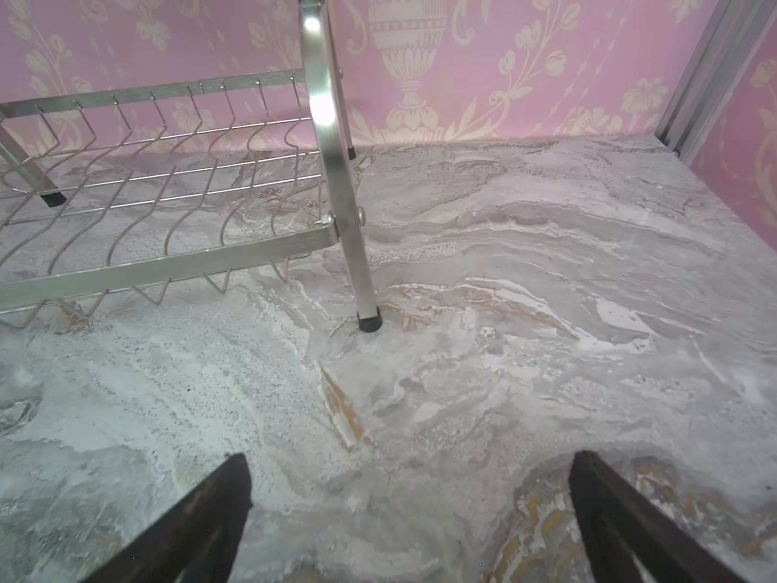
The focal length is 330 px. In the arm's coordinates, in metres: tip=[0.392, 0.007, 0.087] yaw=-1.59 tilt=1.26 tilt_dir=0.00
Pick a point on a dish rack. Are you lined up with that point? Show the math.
Dish rack: pixel (81, 207)
Where the gripper would land if lowered straight down: (414, 532)
Gap right in the picture ≈ -0.342 m
Gap up in the picture ≈ 0.264 m
Picture right, in the arm's axes = (cos(yaw), sin(yaw)) = (cos(-1.59), sin(-1.59)) = (-0.019, -1.000)
Picture up, in the arm's axes = (-sin(yaw), cos(yaw)) = (1.000, -0.019)
Move = gap right × picture right + gap up × picture up = -0.342 × (-0.019, -1.000) + 0.264 × (1.000, -0.019) = (0.270, 0.337) m
Goal = tip + move = (0.392, 0.007) + (0.270, 0.337) = (0.662, 0.344) m
Distance to move = √(0.270² + 0.337²) = 0.432 m
Lined up (within 0.02 m)? 0.432 ≥ 0.02, so no
